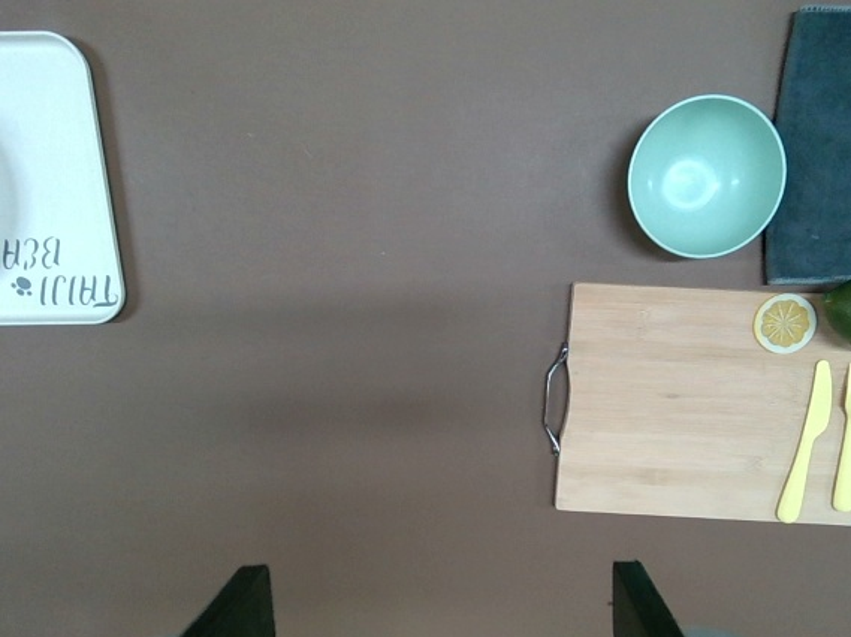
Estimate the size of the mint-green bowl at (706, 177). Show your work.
True size ≈ 13.5 cm
Opposite edges: (706, 96), (706, 257)
Apparent size = 257 - 96 = 161 px
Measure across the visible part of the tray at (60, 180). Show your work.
True size ≈ 26.7 cm
Opposite edges: (63, 38), (63, 325)
Apparent size = 325 - 38 = 287 px
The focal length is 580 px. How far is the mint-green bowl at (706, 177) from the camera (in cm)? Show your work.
Depth = focal length * true size / apparent size = 580 * 13.5 / 161 = 48.6 cm
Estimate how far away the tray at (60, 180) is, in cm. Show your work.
Depth = focal length * true size / apparent size = 580 * 26.7 / 287 = 54.0 cm
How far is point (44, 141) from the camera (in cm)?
54.2
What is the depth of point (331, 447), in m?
0.604
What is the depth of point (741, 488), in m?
0.593
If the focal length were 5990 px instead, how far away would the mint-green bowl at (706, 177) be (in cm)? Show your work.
Depth = focal length * true size / apparent size = 5990 * 13.5 / 161 = 502.3 cm
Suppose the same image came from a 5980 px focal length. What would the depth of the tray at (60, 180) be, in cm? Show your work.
Depth = focal length * true size / apparent size = 5980 * 26.7 / 287 = 556.3 cm
